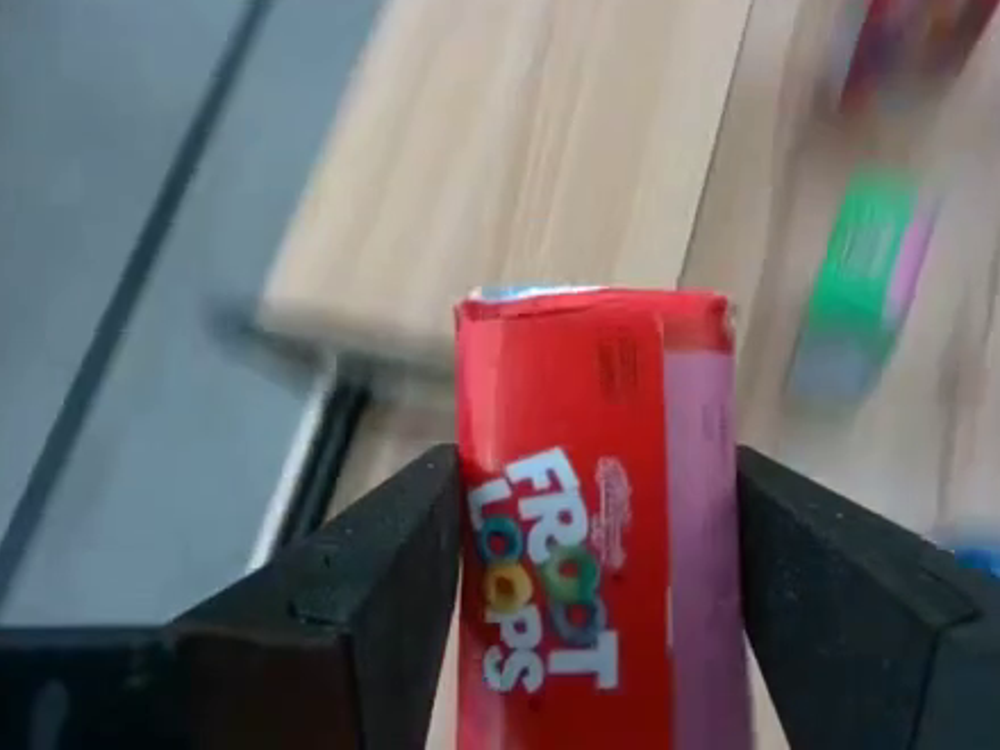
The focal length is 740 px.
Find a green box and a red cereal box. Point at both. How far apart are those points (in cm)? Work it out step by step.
Green box: at (864, 292), depth ≈ 31.8 cm
Red cereal box: at (601, 644), depth ≈ 8.8 cm
Offset in the image plane ≈ 15.0 cm
Depth offset = 31.8 - 8.8 = 23.0 cm
Distance = √(offset in the image plane² + depth offset²) = √(15.0² + 23.0²) = 27.5 cm
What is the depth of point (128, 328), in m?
1.64
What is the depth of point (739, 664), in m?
0.09
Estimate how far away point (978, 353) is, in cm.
41.5
